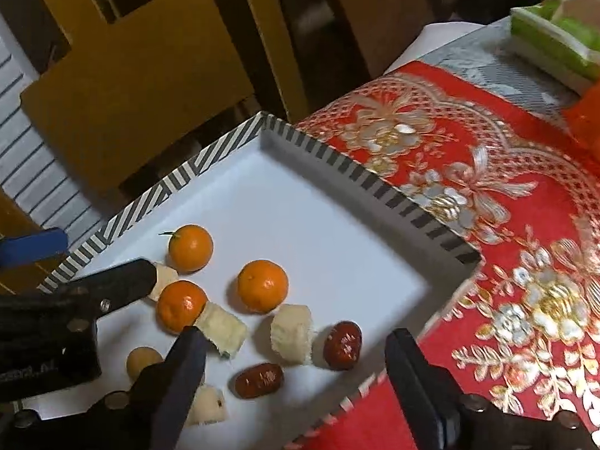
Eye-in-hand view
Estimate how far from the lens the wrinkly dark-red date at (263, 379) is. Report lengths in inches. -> It's roughly 7.1 in from the lens.
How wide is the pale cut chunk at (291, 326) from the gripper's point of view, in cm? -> Somewhere near 2.1 cm.
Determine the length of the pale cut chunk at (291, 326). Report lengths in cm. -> That's around 3.2 cm.
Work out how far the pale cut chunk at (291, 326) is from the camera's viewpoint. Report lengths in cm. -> Around 17.9 cm.
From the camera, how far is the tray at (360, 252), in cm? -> 22.5 cm from the camera.
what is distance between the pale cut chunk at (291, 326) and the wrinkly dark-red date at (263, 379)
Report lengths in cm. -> ~3.5 cm
